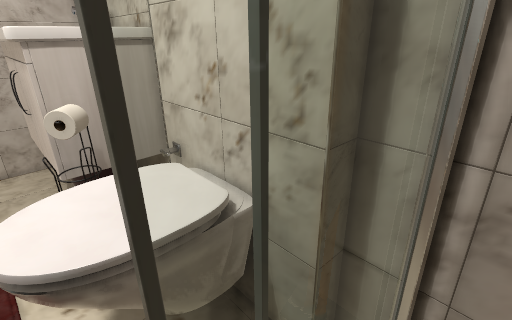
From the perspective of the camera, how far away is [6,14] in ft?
5.364

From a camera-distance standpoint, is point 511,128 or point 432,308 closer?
point 511,128

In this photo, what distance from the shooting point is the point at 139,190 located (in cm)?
13.1

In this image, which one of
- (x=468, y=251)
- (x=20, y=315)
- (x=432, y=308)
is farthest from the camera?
(x=20, y=315)

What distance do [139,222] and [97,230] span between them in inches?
21.02

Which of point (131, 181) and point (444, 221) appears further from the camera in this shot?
point (444, 221)

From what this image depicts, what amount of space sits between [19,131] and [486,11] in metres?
2.272

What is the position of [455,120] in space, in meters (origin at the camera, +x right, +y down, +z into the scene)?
(0.315, -0.062, 0.464)

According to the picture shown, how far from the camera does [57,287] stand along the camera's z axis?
49.8cm

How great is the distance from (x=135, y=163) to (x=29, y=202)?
1863 millimetres

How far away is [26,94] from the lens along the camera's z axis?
1201 mm

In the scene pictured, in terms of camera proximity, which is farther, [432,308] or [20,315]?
[20,315]

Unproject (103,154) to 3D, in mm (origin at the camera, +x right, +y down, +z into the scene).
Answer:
(-622, -22, 1199)

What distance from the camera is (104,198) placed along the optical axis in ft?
2.309

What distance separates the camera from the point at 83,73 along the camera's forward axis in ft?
3.519

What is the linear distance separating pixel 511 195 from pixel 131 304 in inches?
29.11

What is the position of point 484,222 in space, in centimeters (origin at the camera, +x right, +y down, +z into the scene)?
(39.0, 10.7, 50.1)

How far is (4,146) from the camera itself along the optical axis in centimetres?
178.9

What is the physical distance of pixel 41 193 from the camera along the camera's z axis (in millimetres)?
1659

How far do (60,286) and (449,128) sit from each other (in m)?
0.696

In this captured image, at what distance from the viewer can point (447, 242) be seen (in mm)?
556

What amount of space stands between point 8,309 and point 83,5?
48.32 inches

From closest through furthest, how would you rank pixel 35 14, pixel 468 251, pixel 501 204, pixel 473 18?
pixel 473 18, pixel 501 204, pixel 468 251, pixel 35 14
